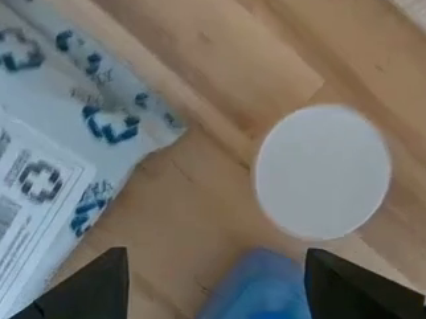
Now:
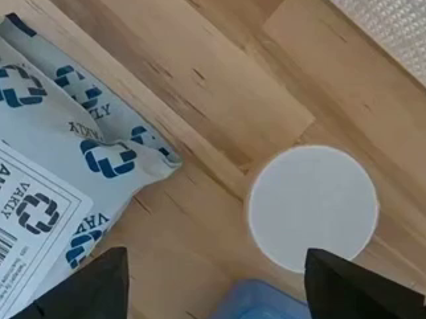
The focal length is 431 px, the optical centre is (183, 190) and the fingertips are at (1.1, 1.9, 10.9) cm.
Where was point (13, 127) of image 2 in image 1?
[13, 94]
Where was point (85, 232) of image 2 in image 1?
[89, 199]
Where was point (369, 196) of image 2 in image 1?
[380, 158]
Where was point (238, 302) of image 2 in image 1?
[245, 271]
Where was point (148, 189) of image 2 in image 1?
[153, 157]
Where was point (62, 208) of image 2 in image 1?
[66, 176]
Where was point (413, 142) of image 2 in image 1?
out of view
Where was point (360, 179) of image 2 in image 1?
[371, 140]
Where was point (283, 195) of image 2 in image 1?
[291, 159]
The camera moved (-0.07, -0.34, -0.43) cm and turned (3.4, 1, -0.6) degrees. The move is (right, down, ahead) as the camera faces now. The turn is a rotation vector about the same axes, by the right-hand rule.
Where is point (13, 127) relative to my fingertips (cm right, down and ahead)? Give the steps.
In image 1: (13, 94)
Lens distortion: small
With the camera's turn undone = (13, 94) rotated by (-3.4, -1, 0.6) degrees = (7, 118)
Disparity in y = 118 - 127 = -9 px, too small to triangulate
Depth by eye ~ 17.3 cm
Right of the camera = (x - centre x) * depth / focal length = (13 - 183) * 17.3 / 431 = -6.8 cm
Down from the camera = (y - centre y) * depth / focal length = (127 - 190) * 17.3 / 431 = -2.5 cm
From the fingertips = (right, down, depth) - fingertips = (-6.8, -2.5, 17.3) - (1.1, 1.9, 10.9) = (-7.9, -4.4, 6.4) cm
Between the fingers? no
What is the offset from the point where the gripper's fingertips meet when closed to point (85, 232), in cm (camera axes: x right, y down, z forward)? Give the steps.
In image 1: (89, 199)
Lens distortion: small
With the camera's turn undone = (89, 199) rotated by (-3.4, -1, 0.6) degrees = (81, 224)
Disparity in y = 224 - 232 = -8 px, too small to triangulate
Depth by eye ~ 18.4 cm
Right of the camera = (x - centre x) * depth / focal length = (85 - 183) * 18.4 / 431 = -4.2 cm
Down from the camera = (y - centre y) * depth / focal length = (232 - 190) * 18.4 / 431 = 1.8 cm
From the fingertips = (right, down, depth) - fingertips = (-4.2, 1.8, 18.4) - (1.1, 1.9, 10.9) = (-5.3, -0.1, 7.5) cm
Between the fingers? no
